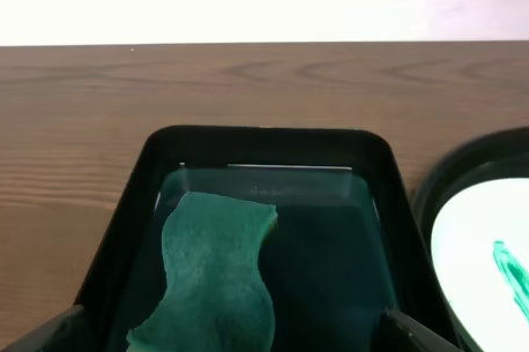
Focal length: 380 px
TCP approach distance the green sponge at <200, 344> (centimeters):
6.2
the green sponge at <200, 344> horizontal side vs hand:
left
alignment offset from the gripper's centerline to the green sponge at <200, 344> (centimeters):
left by 1.6, down by 7.5
